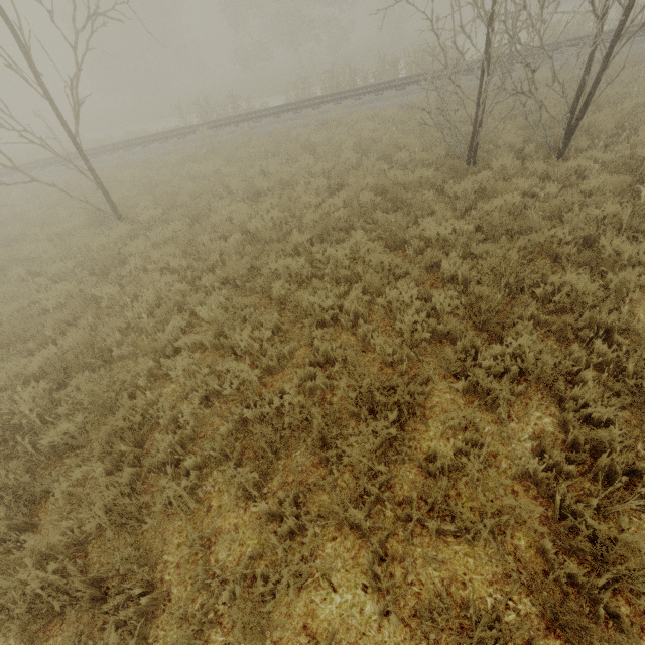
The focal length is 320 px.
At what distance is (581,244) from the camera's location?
17.5 ft

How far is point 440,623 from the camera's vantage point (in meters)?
2.54

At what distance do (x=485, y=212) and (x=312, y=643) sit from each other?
6.89m

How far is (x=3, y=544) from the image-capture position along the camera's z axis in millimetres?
3387

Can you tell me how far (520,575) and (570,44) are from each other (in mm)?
20485

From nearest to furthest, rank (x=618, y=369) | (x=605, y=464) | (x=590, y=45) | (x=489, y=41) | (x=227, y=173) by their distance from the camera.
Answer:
1. (x=605, y=464)
2. (x=618, y=369)
3. (x=489, y=41)
4. (x=227, y=173)
5. (x=590, y=45)

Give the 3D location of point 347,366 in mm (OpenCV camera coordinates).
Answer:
(336, 597, 4395)

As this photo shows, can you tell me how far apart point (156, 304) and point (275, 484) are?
447 cm

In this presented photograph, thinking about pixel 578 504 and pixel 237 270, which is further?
pixel 237 270

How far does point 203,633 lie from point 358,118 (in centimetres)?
1579

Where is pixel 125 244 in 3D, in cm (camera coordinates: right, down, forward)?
(-534, -212, 874)

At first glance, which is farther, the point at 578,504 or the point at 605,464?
the point at 605,464

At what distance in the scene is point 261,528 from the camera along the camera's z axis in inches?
124

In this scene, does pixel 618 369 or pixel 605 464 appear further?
pixel 618 369

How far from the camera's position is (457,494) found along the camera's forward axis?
3.17 metres

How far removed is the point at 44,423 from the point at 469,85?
18130 millimetres

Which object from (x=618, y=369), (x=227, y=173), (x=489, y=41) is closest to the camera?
(x=618, y=369)

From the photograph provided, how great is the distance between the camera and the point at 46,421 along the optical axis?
15.3ft

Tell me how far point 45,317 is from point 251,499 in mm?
5893

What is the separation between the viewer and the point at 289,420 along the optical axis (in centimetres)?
362

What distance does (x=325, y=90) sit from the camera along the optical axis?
1894 centimetres

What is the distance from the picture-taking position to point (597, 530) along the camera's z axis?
7.99 ft

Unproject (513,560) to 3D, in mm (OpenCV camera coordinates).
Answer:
(1618, 2019, 2732)
